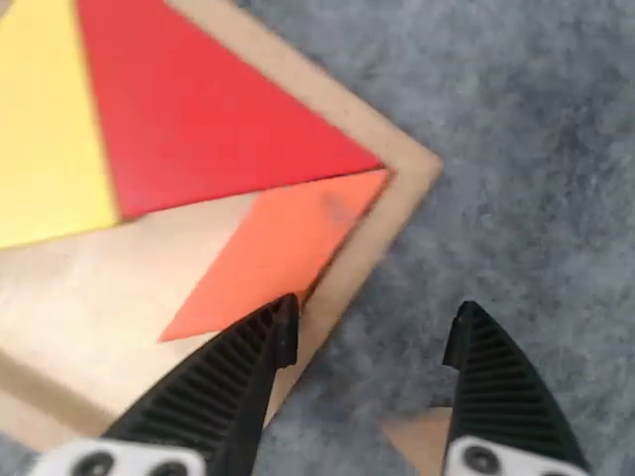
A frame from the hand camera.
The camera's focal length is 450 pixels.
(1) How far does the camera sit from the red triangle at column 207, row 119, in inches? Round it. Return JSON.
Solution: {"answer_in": 5}
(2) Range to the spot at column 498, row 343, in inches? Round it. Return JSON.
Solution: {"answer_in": 4}
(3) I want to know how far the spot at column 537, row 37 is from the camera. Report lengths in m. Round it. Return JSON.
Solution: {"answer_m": 0.13}
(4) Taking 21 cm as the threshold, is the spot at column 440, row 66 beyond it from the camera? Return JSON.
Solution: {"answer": false}
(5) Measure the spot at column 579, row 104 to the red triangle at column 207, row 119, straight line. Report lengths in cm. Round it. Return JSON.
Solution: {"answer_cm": 11}
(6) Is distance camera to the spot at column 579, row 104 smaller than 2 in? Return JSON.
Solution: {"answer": false}
